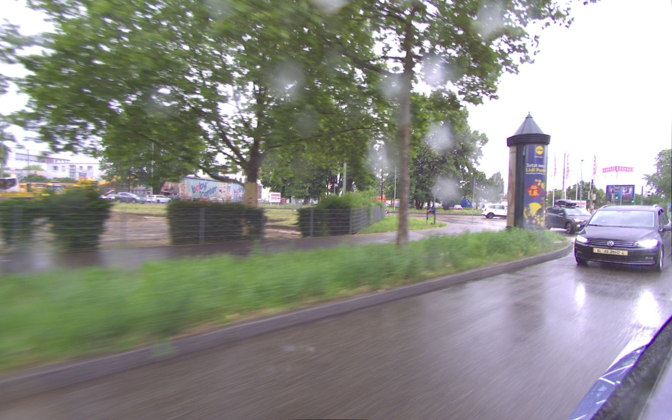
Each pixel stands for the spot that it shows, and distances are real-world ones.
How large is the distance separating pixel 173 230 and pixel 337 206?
25.4 feet

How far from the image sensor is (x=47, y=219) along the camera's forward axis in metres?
10.2

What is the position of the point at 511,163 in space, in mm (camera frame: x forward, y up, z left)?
(15201, 1772, -7854)

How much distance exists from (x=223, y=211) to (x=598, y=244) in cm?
1194

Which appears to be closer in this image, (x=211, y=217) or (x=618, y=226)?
(x=618, y=226)

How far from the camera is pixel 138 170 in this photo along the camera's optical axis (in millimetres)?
77352

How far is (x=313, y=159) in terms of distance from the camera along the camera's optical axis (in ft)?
71.6

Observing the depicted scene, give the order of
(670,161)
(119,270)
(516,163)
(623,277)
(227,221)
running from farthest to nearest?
(670,161), (516,163), (227,221), (623,277), (119,270)

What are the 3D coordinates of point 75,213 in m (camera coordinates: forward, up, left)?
(10.44, -0.21, 7.69)

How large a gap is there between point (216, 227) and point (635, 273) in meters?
12.6

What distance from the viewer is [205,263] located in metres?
7.91

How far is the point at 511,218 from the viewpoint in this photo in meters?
15.2

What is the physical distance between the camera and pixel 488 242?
37.0ft

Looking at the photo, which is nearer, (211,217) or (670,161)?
(211,217)

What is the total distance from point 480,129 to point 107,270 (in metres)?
74.8

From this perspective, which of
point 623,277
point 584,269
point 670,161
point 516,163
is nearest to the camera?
point 623,277

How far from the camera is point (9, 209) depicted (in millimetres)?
9668

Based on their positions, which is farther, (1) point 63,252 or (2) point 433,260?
(1) point 63,252

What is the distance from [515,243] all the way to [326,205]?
9691mm

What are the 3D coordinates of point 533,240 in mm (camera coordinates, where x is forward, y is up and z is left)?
(11708, -1114, -6805)

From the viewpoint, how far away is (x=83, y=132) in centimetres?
1416

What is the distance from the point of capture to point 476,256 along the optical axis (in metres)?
9.05

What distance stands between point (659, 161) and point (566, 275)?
7783cm
